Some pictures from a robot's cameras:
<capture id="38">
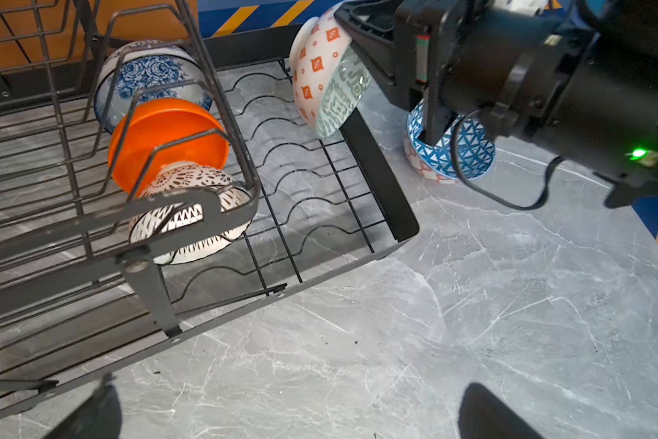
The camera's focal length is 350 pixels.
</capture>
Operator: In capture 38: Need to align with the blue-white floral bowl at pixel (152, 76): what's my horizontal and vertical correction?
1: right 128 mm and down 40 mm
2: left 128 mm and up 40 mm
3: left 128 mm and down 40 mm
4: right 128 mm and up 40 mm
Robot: 2
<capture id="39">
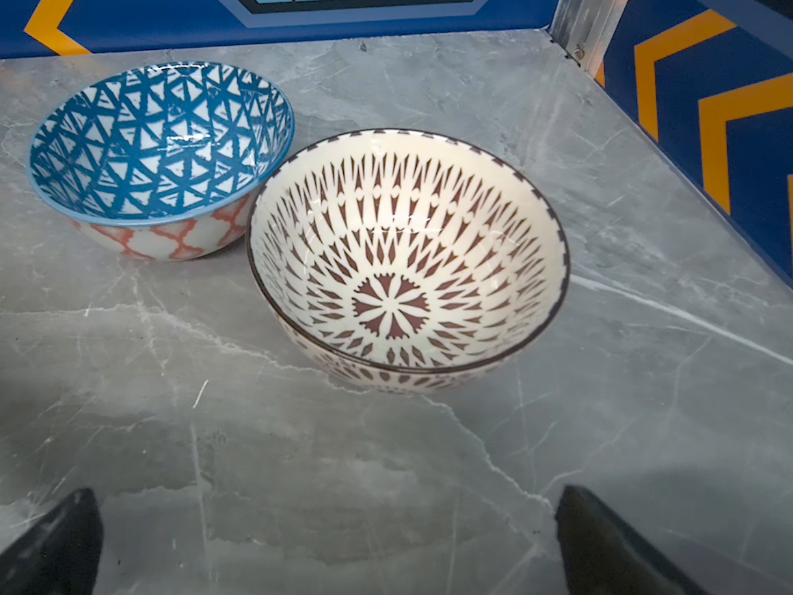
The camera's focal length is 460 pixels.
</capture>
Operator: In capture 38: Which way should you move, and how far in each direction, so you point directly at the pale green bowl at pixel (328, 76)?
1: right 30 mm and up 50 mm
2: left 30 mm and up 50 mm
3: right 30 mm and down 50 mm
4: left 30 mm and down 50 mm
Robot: 1
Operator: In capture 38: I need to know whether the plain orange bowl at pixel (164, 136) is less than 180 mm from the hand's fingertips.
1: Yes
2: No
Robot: 2
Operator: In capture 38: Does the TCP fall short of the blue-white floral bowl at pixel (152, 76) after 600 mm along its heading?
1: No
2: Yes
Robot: 1
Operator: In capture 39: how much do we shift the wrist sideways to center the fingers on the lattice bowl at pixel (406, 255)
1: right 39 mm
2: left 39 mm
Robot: 1
